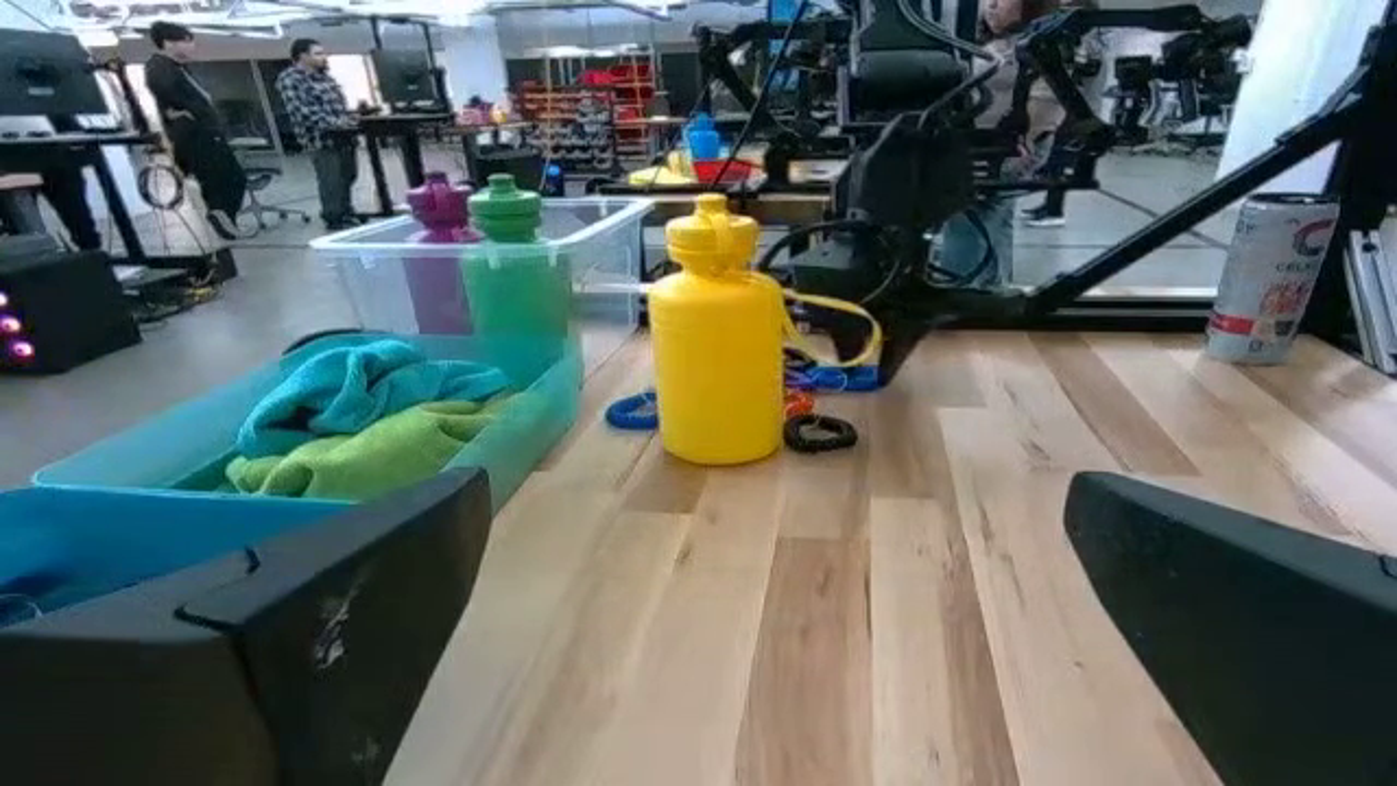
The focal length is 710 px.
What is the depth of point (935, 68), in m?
0.54
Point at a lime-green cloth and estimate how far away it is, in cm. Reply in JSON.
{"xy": [372, 461], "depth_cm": 40.1}
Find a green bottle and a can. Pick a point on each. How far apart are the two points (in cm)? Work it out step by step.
Green bottle: at (516, 276), depth: about 57.2 cm
Can: at (1288, 221), depth: about 60.1 cm
Gap across the image: about 65.7 cm
Depth gap = 60.1 - 57.2 = 2.9 cm
Distance = sqrt(gap across the image^2 + depth gap^2) = sqrt(65.7^2 + 2.9^2) = 65.8 cm
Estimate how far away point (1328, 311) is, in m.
0.70
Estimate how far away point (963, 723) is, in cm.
29.3
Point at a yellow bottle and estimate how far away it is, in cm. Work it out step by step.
Position in the image: (714, 304)
Edge pixels: (651, 329), (782, 329)
Size in the image = 782 - 651 = 131 px
Physical size: about 8.8 cm
Depth = focal length * physical size / size in the image = 710 * 8.8 / 131 = 47.7 cm
